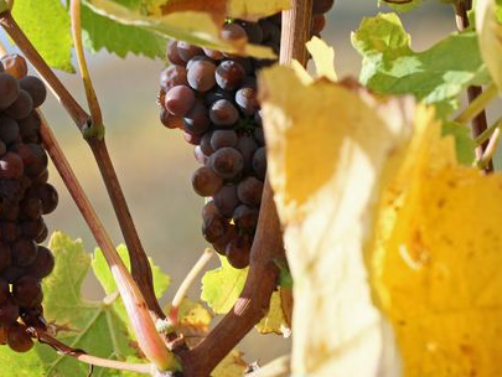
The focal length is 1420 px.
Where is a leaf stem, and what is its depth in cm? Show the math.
Location: (113, 261)
Edges: (39, 112), (167, 370)
Size in pixels = √((167 − 39)² + (370 − 112)²) = 288 px
Actual size ≈ 12.9 cm
Depth = focal length × actual size / size in pixels = 1420 × 12.9 / 288 = 63.6 cm
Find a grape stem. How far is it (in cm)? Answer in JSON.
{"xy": [93, 144], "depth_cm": 69.5}
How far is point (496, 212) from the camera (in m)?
0.525
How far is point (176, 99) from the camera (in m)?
0.696
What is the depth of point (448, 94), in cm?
58.4
